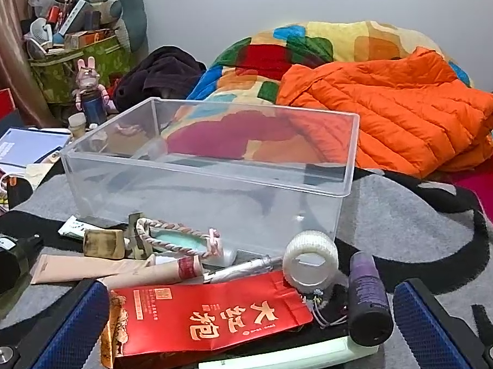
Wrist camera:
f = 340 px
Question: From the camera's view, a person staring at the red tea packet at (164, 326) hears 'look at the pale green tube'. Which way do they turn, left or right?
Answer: right

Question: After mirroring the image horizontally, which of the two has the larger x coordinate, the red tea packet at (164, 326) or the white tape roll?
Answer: the red tea packet

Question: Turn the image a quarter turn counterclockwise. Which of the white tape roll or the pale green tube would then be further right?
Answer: the pale green tube

